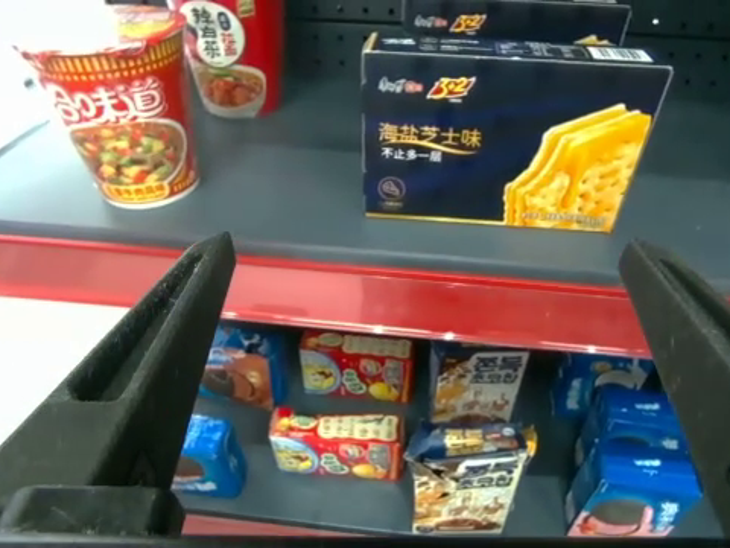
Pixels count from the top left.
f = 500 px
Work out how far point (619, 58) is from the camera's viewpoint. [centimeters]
24.2 centimetres.
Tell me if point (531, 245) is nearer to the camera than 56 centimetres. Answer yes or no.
Yes.
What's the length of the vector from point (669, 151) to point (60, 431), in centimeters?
43.2 centimetres.
